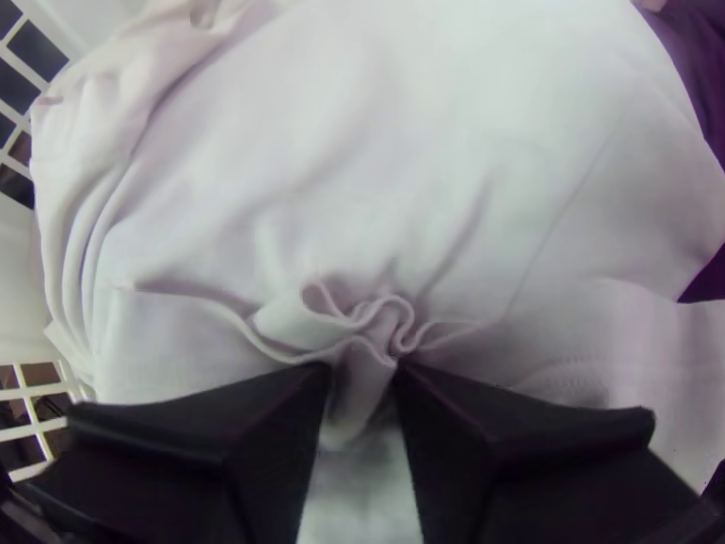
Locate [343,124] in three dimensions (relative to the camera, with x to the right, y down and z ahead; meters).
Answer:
(-0.005, -0.040, 0.089)

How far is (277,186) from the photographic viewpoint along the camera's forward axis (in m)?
0.092

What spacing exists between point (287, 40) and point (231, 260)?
0.073 meters

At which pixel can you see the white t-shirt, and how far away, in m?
[404,181], 0.090 m

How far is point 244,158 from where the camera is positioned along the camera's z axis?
92mm

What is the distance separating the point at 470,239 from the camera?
8.6 cm

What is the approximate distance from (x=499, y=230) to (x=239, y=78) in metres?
0.092

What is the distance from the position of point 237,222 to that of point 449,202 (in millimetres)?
58

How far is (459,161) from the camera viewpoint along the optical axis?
0.086 metres

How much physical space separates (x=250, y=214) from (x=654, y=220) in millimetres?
121

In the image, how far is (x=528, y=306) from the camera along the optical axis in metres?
0.085

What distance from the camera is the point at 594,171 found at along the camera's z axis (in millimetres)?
81

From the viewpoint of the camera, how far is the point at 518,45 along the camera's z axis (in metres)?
0.083

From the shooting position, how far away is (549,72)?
0.081m

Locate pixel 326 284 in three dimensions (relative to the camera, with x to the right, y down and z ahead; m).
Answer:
(-0.009, 0.003, 0.091)
